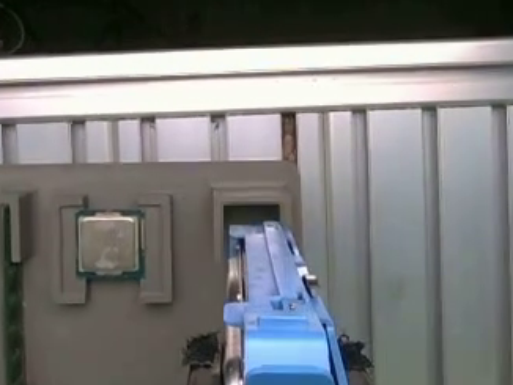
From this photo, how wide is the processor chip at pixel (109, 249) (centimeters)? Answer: Best guess: 3.4 cm.
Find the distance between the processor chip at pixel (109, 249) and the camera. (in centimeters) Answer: 33.3 cm, roughly.
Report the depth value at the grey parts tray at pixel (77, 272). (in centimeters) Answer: I'd say 33.5 cm.
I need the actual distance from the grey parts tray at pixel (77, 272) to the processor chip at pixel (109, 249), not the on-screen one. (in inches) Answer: The distance is about 0.9 in.
